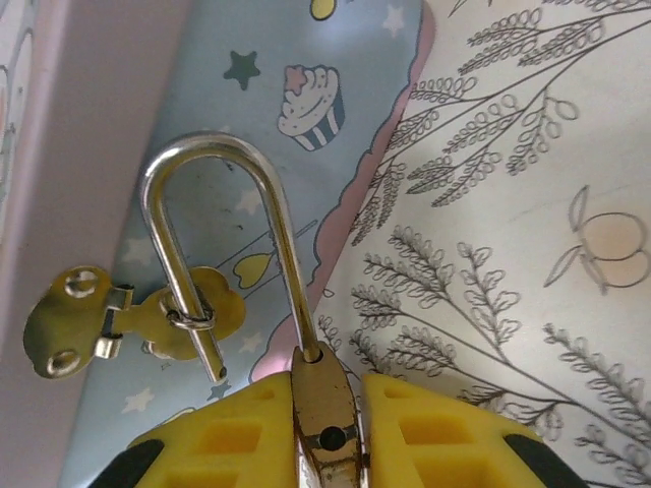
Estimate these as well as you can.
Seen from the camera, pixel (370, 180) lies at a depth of 106mm.
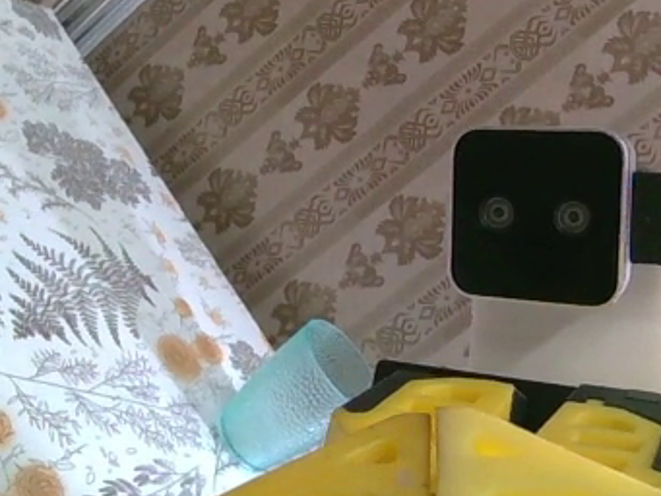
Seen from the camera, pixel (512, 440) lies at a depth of 82mm.
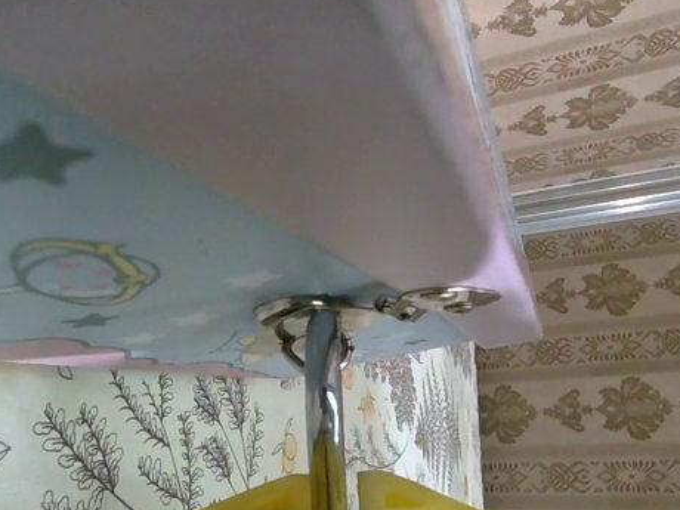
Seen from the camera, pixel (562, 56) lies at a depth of 564mm.
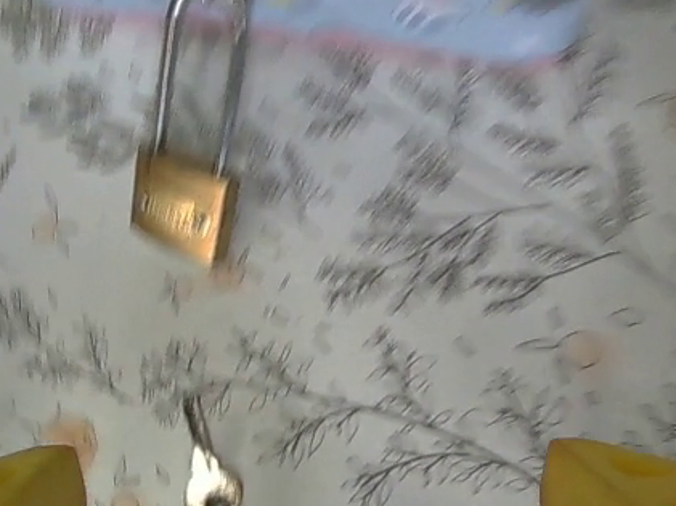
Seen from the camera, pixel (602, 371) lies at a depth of 157mm.
